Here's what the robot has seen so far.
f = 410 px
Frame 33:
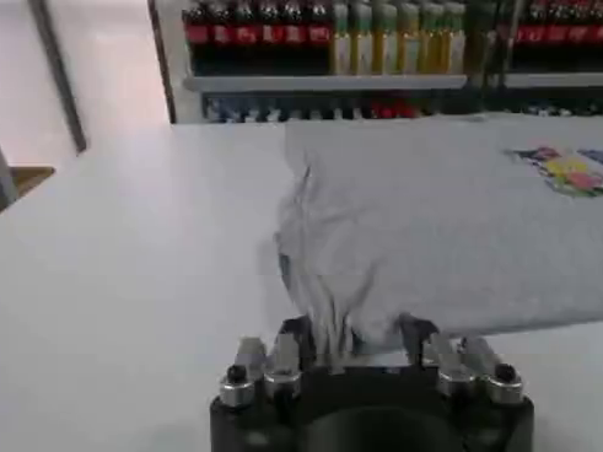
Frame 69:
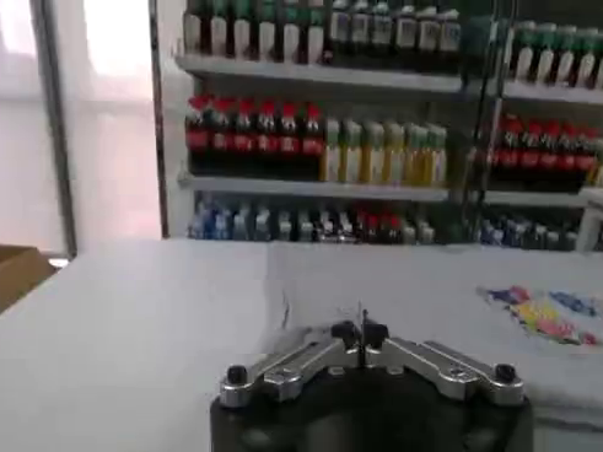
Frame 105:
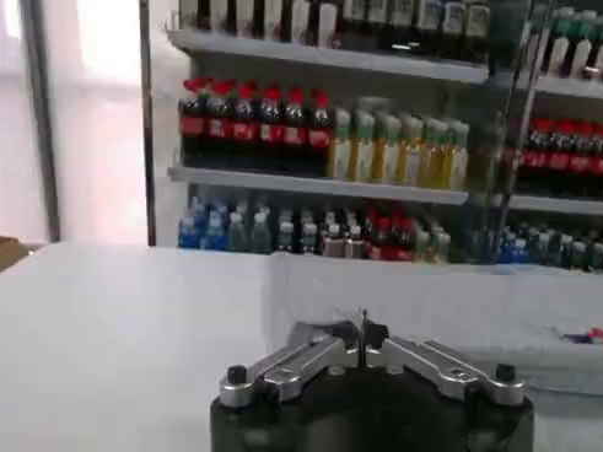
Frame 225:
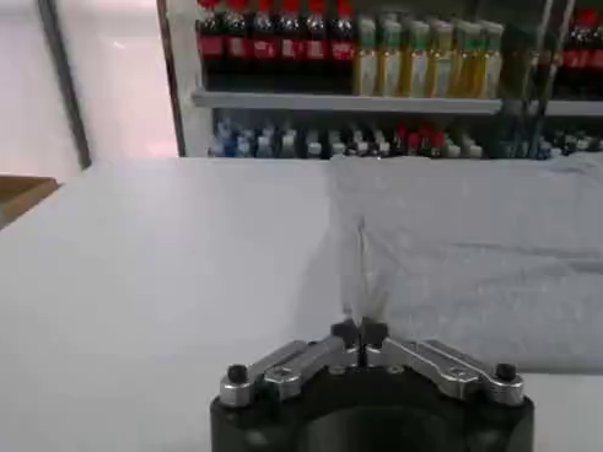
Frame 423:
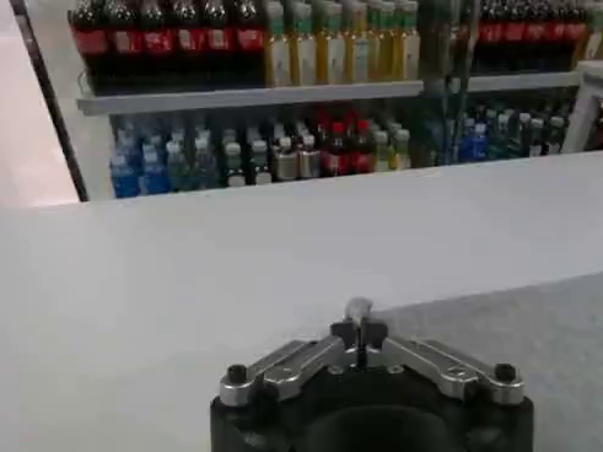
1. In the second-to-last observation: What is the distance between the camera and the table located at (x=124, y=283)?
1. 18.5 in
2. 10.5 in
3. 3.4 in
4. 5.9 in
2.
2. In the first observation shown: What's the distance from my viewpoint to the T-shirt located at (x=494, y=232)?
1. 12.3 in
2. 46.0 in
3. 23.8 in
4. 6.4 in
1.
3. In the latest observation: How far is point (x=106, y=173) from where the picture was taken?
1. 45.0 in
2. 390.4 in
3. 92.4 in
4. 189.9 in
1.
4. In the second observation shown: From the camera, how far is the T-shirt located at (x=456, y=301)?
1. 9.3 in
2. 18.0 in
2.
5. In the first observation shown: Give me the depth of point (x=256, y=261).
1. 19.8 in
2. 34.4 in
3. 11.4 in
3.
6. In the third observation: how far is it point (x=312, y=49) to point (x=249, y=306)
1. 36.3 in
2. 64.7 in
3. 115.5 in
1.
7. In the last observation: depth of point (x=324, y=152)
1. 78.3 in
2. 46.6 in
2.
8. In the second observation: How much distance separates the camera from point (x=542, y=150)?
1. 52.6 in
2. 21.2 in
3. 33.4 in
1.
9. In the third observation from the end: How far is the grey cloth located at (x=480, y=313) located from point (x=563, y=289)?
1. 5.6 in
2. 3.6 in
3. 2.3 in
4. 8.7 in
1.
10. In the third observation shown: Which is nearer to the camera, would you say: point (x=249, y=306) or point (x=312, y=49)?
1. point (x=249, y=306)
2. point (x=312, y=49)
1.
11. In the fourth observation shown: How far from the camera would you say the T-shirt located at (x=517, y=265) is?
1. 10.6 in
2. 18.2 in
1.
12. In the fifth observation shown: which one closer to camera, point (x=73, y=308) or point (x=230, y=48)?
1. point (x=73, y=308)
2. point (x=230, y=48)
1.
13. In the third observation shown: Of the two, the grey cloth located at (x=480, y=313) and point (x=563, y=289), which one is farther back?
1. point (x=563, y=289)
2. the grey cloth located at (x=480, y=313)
1.
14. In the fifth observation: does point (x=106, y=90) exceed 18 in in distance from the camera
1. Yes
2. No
1.
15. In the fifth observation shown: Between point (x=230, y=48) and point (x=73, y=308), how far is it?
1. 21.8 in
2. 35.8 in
2.
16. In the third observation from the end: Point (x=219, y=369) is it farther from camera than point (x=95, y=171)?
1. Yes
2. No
2.
